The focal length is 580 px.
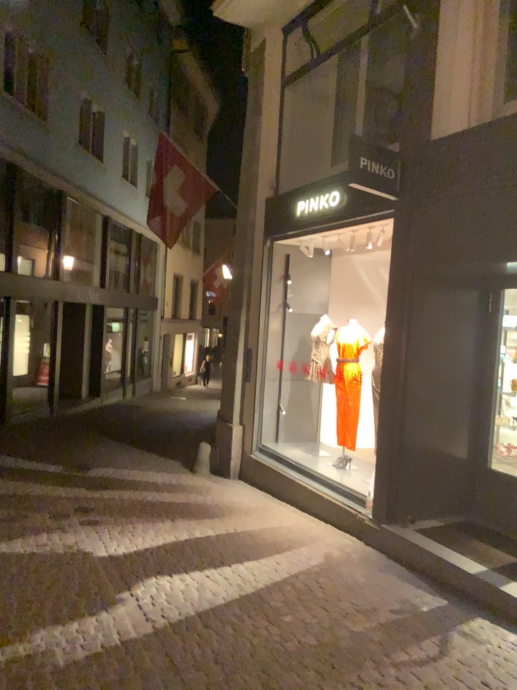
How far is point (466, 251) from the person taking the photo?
4.47 m

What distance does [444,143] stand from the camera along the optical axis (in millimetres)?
4668

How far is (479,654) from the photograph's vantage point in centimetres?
330

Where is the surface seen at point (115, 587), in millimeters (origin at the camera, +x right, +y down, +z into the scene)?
(-1018, 1795, 4133)

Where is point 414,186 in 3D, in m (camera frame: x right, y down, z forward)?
(1.35, -1.30, 4.94)

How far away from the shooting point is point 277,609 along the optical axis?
385 cm

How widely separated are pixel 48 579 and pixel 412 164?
174 inches

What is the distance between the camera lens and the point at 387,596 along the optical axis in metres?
4.09

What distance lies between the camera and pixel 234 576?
4.36m

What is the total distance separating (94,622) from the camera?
11.9ft

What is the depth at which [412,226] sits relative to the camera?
16.3 feet

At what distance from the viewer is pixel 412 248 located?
4.97m

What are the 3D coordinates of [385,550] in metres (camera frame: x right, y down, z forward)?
(1.10, 1.82, 4.94)

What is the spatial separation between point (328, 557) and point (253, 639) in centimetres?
146
